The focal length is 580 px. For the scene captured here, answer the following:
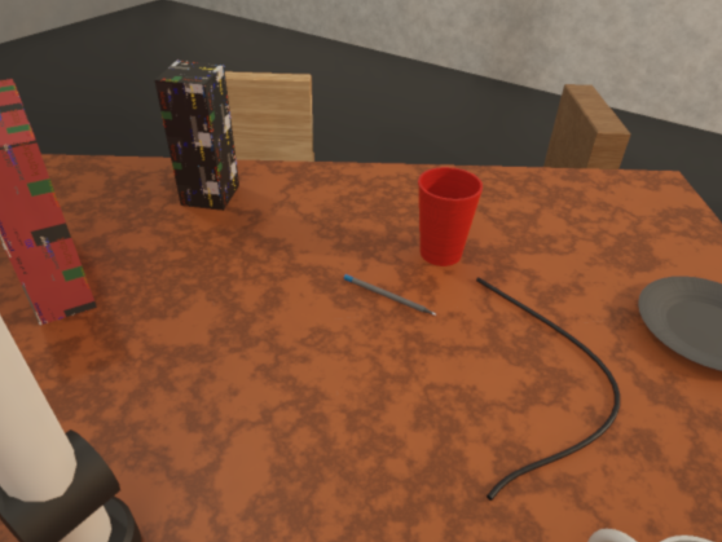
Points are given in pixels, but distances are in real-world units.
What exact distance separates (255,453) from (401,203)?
1.541 feet

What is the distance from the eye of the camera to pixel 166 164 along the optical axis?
3.171 feet

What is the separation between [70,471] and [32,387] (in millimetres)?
74

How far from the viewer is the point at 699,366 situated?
0.643 meters

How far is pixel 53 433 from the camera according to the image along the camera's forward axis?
371 mm

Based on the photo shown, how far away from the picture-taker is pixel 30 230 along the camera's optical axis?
1.993 feet

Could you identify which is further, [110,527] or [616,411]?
[616,411]

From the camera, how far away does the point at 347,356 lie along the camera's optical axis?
64.5 centimetres

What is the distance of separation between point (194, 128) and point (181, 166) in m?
0.066

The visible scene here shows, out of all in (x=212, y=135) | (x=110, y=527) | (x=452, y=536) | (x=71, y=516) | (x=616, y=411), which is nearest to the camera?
(x=71, y=516)

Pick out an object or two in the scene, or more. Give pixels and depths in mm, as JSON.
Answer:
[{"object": "pen", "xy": [387, 294], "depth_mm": 718}, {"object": "box", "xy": [22, 201], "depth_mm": 587}]

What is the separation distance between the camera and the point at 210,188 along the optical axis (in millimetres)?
844

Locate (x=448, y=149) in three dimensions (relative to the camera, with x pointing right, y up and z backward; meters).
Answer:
(0.400, 0.555, -2.665)

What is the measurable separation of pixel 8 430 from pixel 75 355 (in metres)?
0.317

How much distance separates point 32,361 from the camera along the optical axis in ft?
2.069

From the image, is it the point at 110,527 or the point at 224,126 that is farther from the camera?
the point at 224,126

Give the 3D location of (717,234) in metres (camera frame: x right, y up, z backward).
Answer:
(0.526, 0.054, -0.847)

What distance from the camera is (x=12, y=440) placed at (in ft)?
1.131
